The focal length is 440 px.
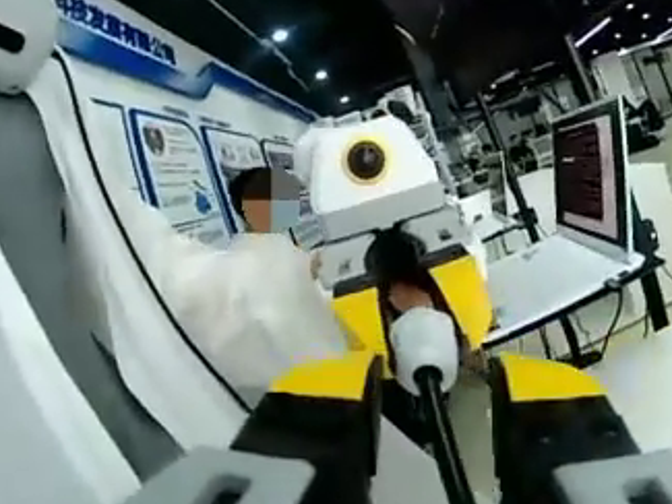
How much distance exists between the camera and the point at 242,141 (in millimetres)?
2908

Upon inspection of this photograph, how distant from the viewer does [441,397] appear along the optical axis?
11.9 centimetres

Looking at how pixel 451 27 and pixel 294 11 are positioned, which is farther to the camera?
pixel 294 11

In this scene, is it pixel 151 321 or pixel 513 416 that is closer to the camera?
pixel 513 416

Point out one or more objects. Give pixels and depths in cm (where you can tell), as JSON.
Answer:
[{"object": "cable", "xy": [449, 461]}, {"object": "gland", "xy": [422, 345], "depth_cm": 13.0}]

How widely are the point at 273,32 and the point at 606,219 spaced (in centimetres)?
320.2

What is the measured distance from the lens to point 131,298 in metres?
0.299

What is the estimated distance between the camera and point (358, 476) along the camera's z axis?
0.253 ft

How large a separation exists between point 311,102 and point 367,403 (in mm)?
4591

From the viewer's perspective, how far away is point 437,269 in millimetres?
181

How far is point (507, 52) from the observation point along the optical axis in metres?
0.652

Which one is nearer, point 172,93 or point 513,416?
point 513,416

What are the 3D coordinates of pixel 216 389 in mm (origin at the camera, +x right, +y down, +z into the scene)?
(-99, 111, 327)

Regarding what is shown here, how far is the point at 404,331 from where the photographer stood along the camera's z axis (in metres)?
0.138

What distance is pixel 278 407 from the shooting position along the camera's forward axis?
0.091m

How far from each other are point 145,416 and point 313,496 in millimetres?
242

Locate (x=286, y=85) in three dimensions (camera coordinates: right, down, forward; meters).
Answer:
(-0.501, -1.490, 3.784)

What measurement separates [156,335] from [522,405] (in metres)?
0.286
